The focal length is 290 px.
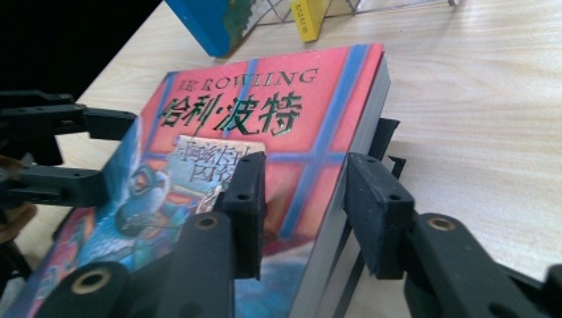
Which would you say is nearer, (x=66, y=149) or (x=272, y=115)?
(x=272, y=115)

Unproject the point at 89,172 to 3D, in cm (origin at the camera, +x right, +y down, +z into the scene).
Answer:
(-10.8, 0.8, 16.1)

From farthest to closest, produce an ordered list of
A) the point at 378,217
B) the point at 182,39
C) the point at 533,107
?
the point at 182,39
the point at 533,107
the point at 378,217

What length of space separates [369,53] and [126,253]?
135mm

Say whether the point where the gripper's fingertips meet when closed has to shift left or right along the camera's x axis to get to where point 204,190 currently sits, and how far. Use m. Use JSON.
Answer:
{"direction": "left", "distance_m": 0.042}

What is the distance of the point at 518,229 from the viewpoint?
0.394ft

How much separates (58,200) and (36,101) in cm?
11.2

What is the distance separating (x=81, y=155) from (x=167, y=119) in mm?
240

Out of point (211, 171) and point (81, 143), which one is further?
point (81, 143)

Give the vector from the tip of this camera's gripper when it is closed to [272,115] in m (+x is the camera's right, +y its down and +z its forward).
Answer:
(-0.012, -0.025, 0.016)

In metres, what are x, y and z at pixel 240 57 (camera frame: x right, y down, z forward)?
(-0.042, -0.105, 0.299)

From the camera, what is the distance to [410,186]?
0.494ft

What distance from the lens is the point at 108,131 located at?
0.220 metres

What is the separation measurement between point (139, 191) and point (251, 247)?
117 mm

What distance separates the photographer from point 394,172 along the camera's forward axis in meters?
0.156

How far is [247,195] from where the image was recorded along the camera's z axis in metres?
0.071

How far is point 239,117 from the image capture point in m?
0.148

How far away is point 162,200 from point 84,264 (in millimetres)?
48

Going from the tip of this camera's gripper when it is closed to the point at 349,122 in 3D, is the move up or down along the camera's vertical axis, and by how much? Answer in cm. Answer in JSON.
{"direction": "up", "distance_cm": 1.9}

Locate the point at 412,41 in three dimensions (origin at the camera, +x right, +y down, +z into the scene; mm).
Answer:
(93, -82, 201)

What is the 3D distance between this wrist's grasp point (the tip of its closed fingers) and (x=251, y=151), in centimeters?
2.5

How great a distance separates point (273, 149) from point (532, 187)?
0.115 metres

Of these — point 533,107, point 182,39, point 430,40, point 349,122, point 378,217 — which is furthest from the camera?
point 182,39

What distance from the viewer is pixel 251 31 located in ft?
1.040

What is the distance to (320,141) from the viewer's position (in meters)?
0.099

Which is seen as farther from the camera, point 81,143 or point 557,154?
point 81,143

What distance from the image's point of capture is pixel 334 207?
89mm
